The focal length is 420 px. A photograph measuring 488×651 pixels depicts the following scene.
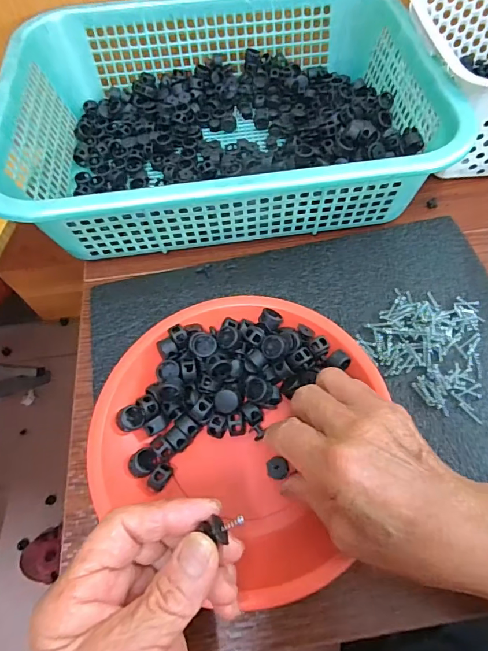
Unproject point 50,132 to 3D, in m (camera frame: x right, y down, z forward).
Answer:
(-0.191, -0.193, 0.423)

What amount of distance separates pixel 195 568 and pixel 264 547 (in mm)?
93

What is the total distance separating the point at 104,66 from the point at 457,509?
21.06 inches

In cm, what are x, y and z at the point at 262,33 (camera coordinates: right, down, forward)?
(2.2, -32.8, 46.5)

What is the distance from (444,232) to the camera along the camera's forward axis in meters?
0.38

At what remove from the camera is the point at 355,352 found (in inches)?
11.92

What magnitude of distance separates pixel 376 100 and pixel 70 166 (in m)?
0.32

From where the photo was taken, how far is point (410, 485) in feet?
0.66

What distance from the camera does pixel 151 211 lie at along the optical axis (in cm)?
33.3

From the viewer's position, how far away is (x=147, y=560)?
0.21 metres

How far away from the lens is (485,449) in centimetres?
28.9

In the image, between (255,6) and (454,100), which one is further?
(255,6)

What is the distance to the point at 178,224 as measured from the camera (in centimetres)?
35.2

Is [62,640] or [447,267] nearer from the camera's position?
[62,640]

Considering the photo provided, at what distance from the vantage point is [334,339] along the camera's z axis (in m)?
0.31

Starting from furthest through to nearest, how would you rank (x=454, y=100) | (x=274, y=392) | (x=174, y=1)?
(x=174, y=1)
(x=454, y=100)
(x=274, y=392)

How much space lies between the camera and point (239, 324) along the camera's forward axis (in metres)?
0.32

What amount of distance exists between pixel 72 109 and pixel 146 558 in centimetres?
47.2

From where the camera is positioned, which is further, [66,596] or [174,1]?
[174,1]

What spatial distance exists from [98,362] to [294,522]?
7.37 inches

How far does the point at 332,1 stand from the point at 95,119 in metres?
0.29

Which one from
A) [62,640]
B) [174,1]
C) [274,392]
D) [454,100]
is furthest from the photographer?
[174,1]

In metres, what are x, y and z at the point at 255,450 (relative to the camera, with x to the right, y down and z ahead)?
(0.008, 0.085, 0.291)
